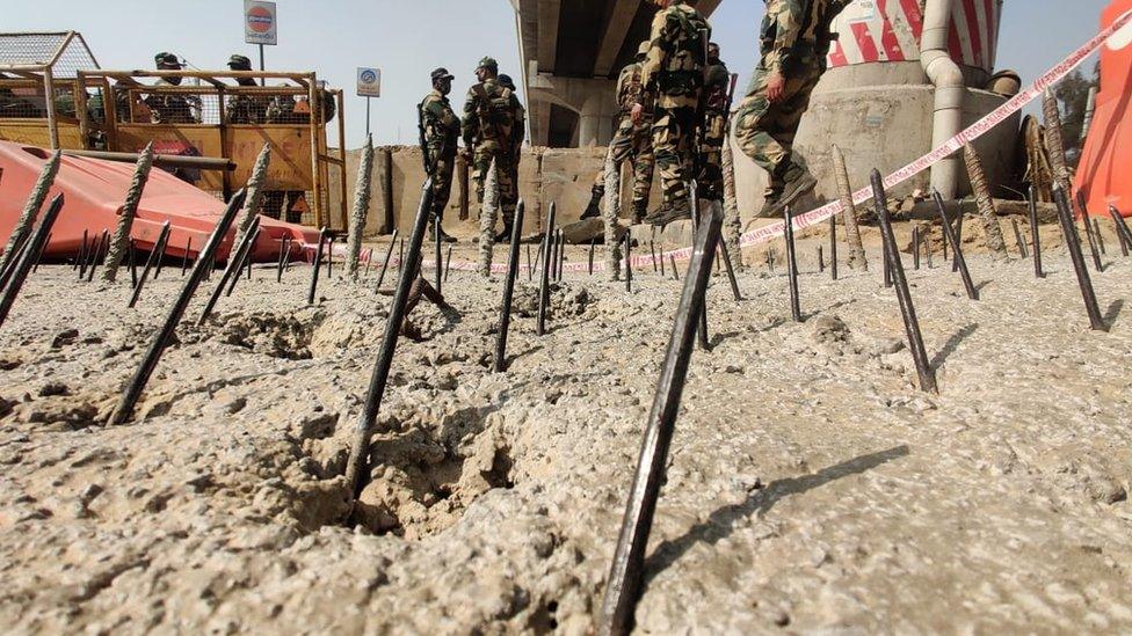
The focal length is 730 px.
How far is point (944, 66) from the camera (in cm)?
558.9
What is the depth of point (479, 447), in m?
1.725
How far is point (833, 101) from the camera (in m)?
5.836
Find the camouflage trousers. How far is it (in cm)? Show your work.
Location: (776, 122)
Opposite edges: (769, 192), (798, 64)
Span in the image = √((798 - 769)² + (192 - 64)²) = 131 px
Real span ≈ 78.2 cm
Distance = focal length · real span / span in the image = 730 · 78.2 / 131 = 435.8 cm
